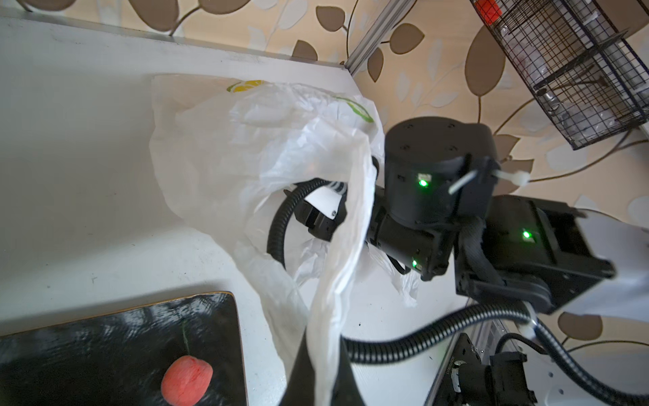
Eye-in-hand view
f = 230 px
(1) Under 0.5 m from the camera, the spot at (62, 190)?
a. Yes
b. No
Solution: a
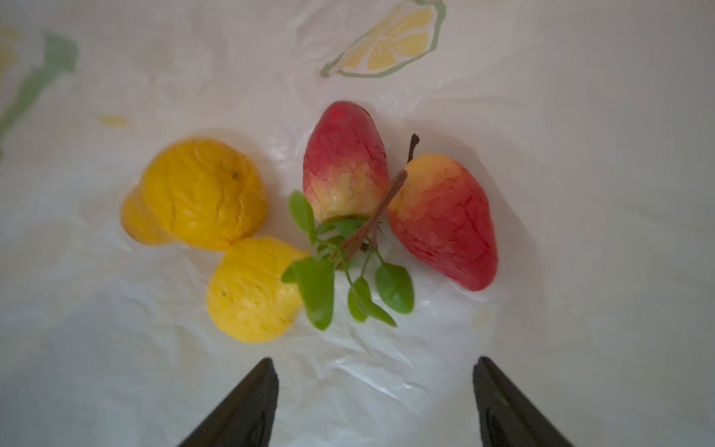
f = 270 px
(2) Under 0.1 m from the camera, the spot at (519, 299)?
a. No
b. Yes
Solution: a
